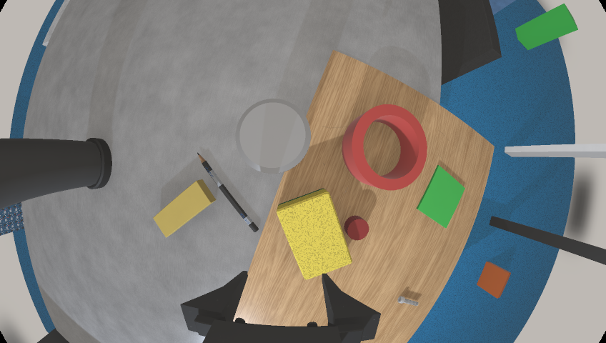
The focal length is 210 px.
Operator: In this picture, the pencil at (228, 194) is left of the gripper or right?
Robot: Left
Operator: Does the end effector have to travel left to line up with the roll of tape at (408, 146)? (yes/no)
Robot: No
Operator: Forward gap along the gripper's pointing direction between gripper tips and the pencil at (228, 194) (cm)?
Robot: Approx. 12.3 cm
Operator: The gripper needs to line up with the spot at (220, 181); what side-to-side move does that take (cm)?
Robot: Left 9.4 cm
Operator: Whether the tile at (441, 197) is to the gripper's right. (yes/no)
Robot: Yes
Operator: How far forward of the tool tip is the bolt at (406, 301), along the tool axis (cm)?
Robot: Approx. 13.1 cm
